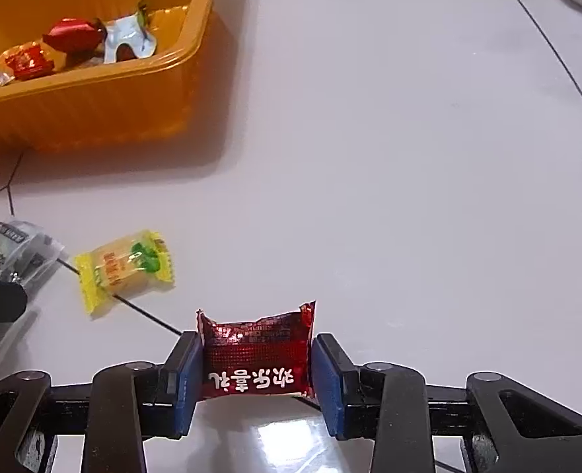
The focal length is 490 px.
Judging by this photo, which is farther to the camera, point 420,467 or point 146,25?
point 146,25

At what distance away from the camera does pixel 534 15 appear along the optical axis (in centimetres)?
31.8

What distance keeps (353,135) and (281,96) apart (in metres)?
0.057

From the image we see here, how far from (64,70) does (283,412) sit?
1.029 ft

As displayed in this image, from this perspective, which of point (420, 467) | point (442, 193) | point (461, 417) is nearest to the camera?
point (420, 467)

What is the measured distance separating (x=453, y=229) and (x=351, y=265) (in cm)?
5.1

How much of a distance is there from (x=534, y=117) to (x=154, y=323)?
0.233 meters

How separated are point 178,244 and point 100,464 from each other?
0.591 ft

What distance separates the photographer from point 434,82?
283mm

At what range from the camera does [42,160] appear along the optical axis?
0.291 meters

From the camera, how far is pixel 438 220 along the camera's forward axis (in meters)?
0.225

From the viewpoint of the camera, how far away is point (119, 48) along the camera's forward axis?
0.965 ft

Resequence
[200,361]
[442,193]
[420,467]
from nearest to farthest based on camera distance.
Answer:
[420,467]
[200,361]
[442,193]

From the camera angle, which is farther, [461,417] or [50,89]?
[50,89]

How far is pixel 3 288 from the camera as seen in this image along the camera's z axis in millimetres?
192

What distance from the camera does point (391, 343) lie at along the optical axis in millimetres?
194

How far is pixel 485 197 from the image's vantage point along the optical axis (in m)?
0.229

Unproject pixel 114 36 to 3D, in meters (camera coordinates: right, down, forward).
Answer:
(-0.124, -0.142, 0.315)

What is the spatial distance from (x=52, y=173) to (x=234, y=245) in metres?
0.139

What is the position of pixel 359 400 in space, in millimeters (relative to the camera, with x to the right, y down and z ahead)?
(14, 33, 96)

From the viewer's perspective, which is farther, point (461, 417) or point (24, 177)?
point (24, 177)

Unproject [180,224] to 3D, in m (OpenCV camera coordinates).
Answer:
(-0.056, -0.006, 0.244)

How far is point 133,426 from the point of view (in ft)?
0.236
